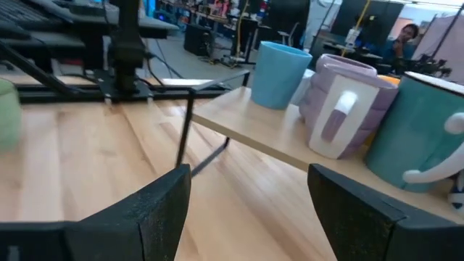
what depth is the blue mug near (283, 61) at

36.5 cm

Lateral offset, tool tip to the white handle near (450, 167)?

20.0 cm right

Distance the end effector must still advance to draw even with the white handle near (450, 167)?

10.1 cm

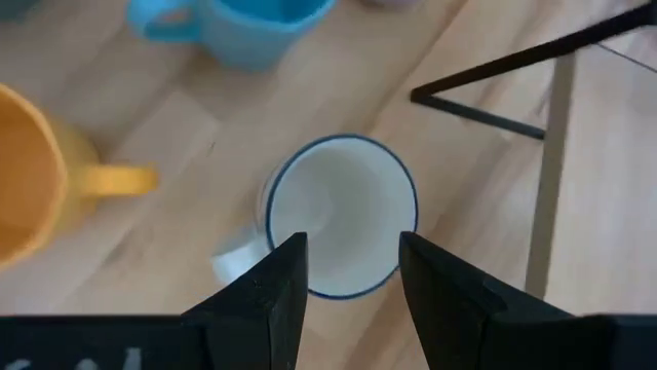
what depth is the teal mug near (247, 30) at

17.1 cm

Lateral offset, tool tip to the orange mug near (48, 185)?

18.9 cm left

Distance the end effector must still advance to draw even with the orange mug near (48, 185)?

10.2 cm

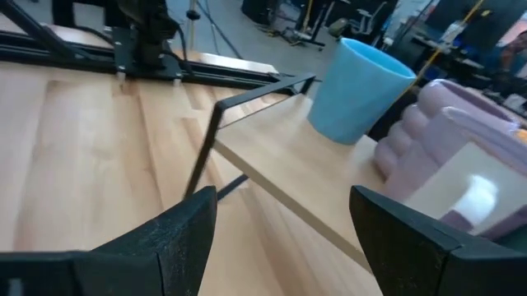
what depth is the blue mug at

26.5 cm

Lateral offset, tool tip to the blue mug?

9.6 cm right

